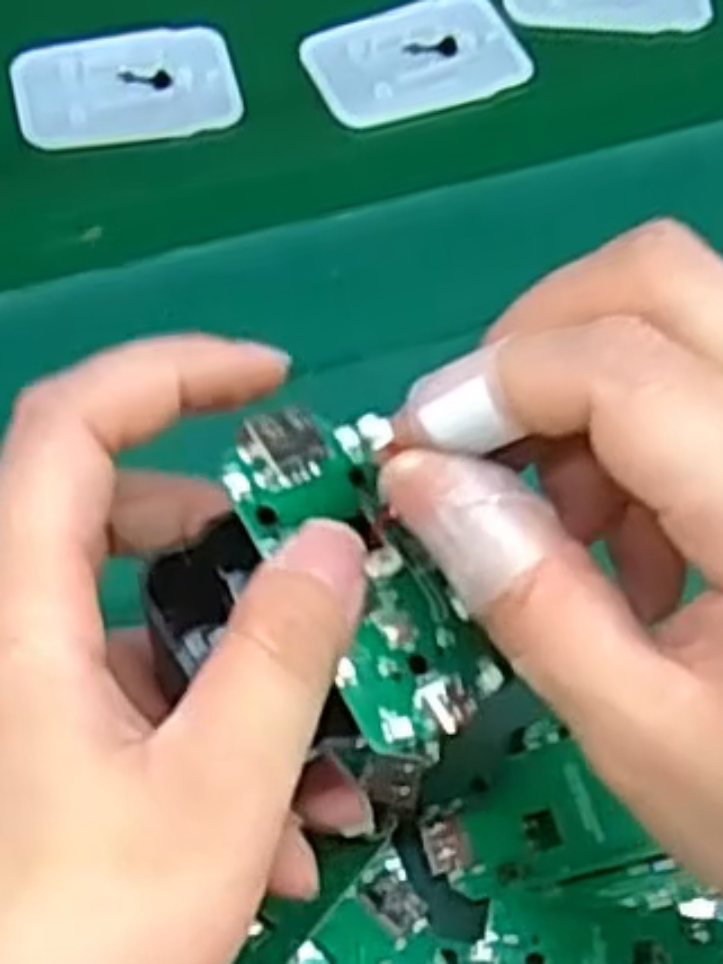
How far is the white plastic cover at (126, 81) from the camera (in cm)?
42.6
